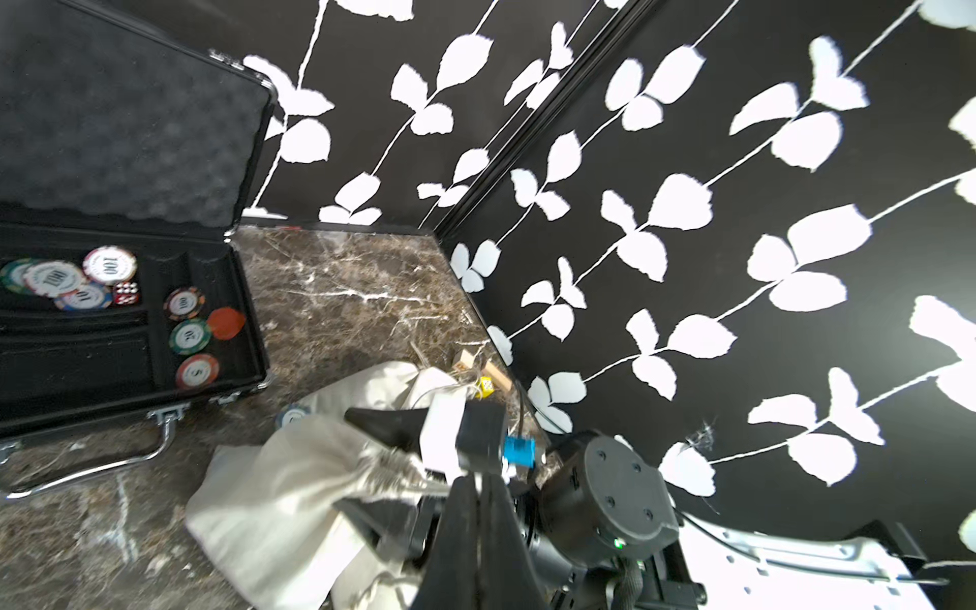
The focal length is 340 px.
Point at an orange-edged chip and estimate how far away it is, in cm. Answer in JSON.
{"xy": [195, 370], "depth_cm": 37.6}
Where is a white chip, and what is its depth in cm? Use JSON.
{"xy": [110, 263], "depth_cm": 37.4}
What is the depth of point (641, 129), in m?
0.667
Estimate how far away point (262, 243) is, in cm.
54.4
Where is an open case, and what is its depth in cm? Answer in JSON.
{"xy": [248, 337], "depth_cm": 43.0}
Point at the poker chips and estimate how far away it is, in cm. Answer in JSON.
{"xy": [80, 282], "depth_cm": 35.5}
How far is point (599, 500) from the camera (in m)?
0.200
